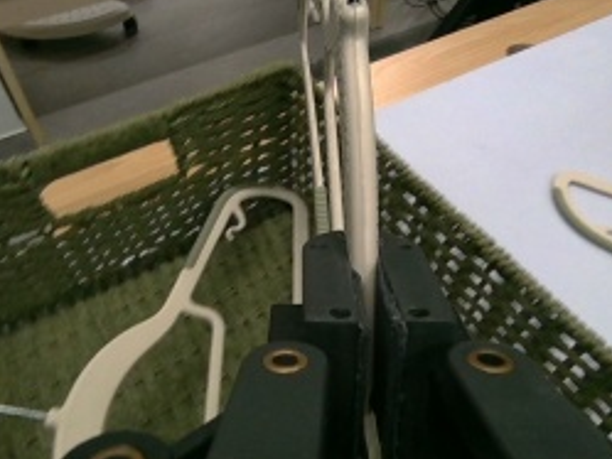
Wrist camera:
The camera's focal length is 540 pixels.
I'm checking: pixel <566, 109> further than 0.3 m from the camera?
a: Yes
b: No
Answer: a
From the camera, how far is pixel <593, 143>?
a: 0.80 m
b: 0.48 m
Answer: b
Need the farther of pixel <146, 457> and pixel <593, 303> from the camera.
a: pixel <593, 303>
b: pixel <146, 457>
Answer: a
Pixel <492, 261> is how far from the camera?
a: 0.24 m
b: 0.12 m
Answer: a
